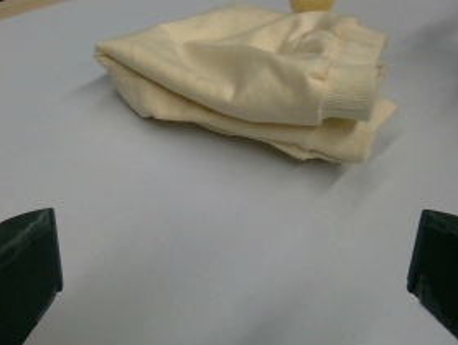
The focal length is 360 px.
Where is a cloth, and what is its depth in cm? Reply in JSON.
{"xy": [259, 73], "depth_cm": 21.4}
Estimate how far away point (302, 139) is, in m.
0.223
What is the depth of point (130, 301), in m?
0.182
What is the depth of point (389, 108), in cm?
25.7
